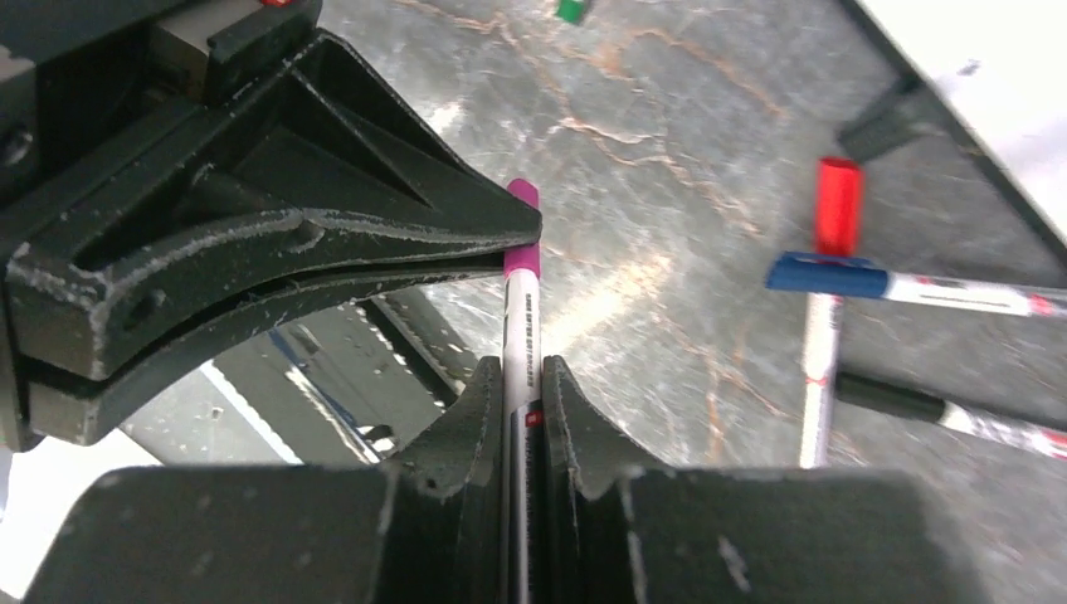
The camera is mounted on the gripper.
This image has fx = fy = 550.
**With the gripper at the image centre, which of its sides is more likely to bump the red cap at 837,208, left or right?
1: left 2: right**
2

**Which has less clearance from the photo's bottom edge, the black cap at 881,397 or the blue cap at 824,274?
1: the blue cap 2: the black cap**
2

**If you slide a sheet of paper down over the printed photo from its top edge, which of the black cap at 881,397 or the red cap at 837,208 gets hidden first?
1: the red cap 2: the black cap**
1

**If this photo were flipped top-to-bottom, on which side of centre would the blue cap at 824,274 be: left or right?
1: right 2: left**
1

